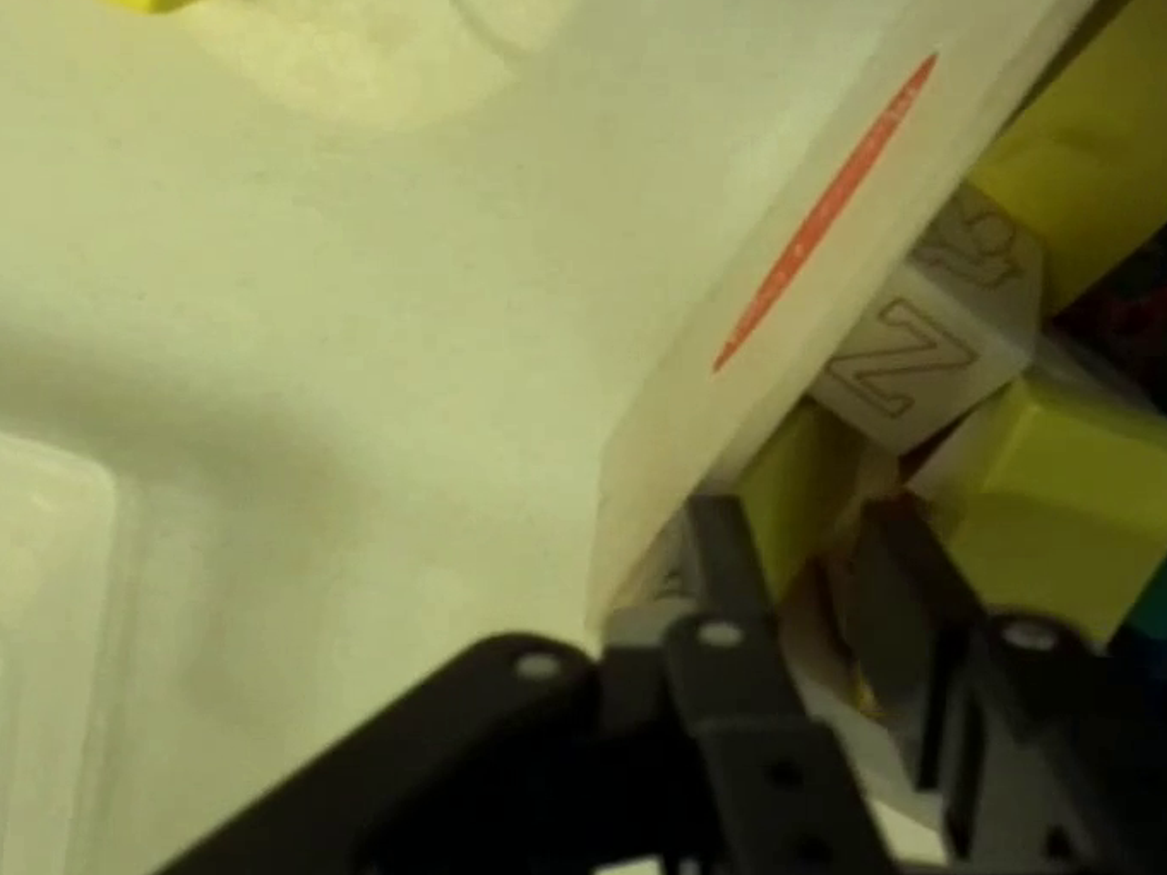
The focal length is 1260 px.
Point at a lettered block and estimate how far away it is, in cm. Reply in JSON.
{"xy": [936, 351], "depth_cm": 18.1}
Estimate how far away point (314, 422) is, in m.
0.24
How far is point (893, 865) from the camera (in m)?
0.09
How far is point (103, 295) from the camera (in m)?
0.23
